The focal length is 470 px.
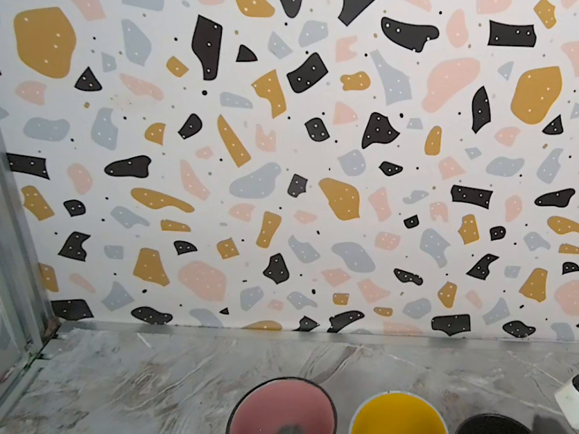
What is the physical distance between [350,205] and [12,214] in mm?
369

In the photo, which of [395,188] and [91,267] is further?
[91,267]

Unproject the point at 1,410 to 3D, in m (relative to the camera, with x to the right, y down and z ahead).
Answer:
(-0.279, 0.183, 0.599)

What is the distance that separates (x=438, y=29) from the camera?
1.486 feet

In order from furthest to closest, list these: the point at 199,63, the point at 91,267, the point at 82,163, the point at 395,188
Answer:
the point at 91,267 → the point at 82,163 → the point at 395,188 → the point at 199,63

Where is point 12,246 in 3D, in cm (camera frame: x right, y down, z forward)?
(-28.7, 2.6, 62.5)

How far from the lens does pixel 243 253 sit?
628mm

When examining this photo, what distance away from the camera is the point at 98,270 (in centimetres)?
66.7

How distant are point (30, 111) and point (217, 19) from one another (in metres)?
0.218

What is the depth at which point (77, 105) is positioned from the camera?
557mm

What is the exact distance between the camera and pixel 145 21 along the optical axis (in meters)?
0.501

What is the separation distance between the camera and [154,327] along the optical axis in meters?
0.691

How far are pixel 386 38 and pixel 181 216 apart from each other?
312mm

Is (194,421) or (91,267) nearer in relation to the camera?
(194,421)

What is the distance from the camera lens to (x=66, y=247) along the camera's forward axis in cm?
65.6

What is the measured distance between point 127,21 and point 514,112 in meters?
0.408

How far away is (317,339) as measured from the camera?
2.143 ft

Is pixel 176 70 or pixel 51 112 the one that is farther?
pixel 51 112

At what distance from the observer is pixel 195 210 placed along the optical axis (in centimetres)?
60.5

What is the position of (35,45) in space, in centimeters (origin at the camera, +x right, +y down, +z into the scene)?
(-23.3, -15.9, 53.1)

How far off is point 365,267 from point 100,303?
340mm

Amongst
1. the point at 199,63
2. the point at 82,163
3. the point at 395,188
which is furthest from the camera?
the point at 82,163

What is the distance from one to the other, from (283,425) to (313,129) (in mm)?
279
